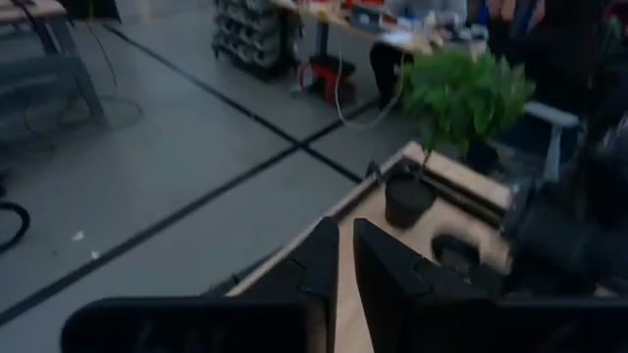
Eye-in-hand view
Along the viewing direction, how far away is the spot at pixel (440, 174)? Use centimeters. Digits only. 95.1
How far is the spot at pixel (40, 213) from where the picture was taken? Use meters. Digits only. 1.786
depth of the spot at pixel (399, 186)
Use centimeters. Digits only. 77.1
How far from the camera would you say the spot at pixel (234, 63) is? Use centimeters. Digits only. 362.1
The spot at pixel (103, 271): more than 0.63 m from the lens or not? yes
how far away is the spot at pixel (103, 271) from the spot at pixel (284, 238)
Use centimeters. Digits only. 91.5
